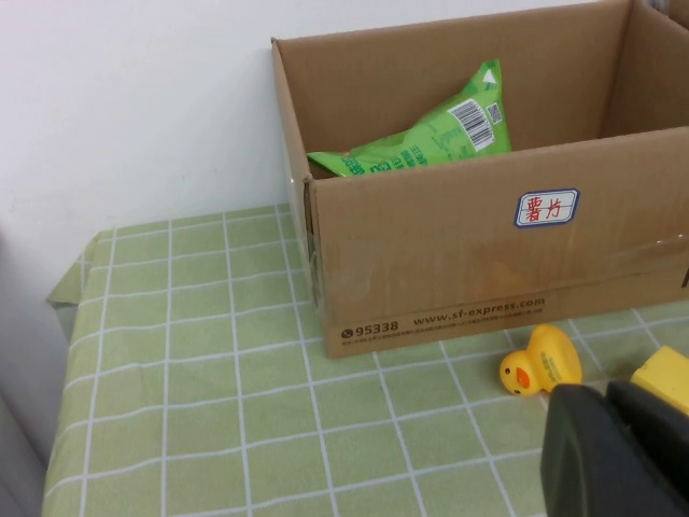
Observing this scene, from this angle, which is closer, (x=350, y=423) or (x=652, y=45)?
(x=350, y=423)

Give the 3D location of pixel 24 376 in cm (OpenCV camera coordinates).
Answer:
(-35.2, 12.1, 73.0)

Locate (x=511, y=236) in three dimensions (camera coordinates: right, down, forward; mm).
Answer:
(109, -20, 414)

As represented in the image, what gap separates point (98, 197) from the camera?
0.600 m

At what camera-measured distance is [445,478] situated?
1.293ft

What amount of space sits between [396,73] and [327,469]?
31.8cm

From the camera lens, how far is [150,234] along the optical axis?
60.3 cm

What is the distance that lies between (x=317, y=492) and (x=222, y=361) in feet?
0.425

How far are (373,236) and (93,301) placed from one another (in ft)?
0.871

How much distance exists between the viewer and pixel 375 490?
0.390 metres

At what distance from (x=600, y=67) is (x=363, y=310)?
0.313m

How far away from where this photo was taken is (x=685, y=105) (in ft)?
1.588

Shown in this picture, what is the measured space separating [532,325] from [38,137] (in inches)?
17.02

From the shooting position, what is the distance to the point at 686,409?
1.277 ft

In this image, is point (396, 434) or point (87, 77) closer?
point (396, 434)

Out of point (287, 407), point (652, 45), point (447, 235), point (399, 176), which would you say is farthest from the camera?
point (652, 45)

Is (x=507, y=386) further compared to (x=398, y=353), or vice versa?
(x=398, y=353)

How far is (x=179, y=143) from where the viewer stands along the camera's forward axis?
22.81 inches

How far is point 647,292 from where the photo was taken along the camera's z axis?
48.5 cm

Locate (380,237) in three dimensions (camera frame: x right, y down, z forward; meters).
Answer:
(0.024, -0.018, 0.392)

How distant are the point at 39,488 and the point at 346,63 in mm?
606

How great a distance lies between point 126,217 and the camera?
0.619 m

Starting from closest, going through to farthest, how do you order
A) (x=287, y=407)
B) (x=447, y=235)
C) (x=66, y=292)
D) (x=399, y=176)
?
(x=399, y=176), (x=447, y=235), (x=287, y=407), (x=66, y=292)
